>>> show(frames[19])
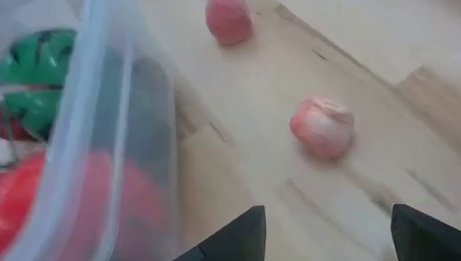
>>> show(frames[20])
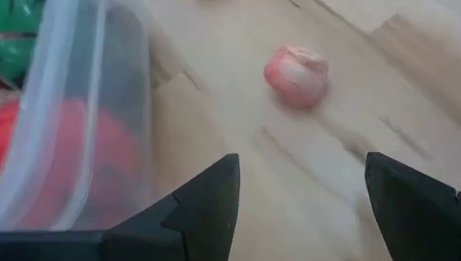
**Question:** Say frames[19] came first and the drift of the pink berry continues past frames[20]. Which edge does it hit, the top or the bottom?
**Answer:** The top.

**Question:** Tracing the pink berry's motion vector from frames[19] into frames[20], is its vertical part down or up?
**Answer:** Up.

